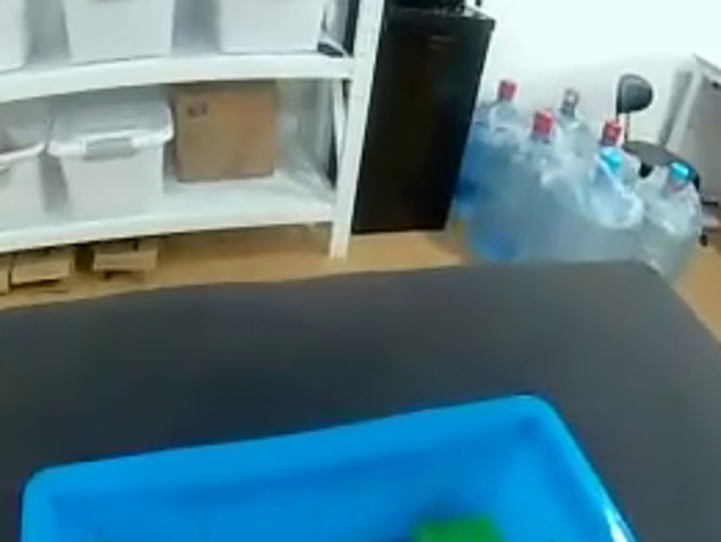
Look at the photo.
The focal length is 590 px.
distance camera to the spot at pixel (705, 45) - 1.93 m
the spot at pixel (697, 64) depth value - 1.88 m
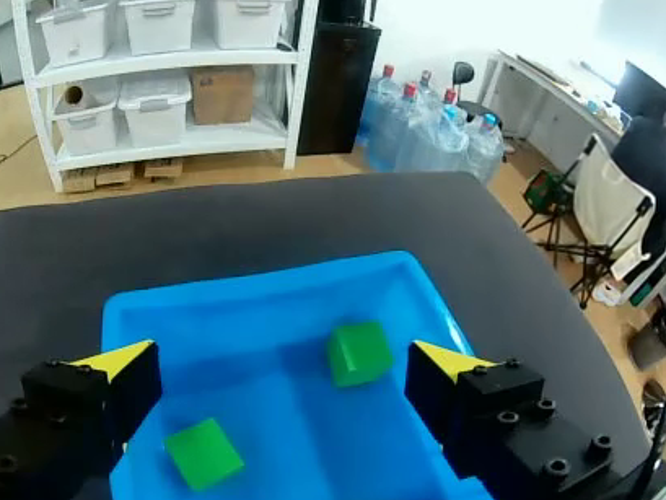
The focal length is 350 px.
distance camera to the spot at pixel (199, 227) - 0.28 m
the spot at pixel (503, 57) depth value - 1.75 m
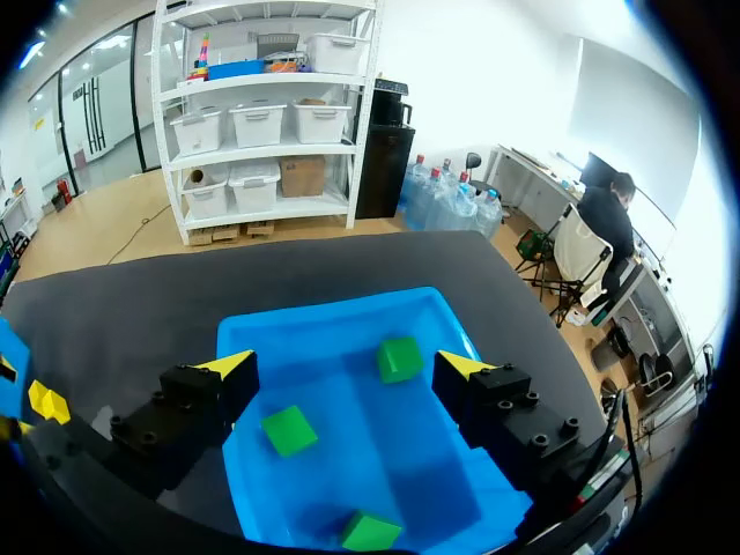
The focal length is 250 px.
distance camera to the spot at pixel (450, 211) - 1.32 m
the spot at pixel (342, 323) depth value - 0.18 m
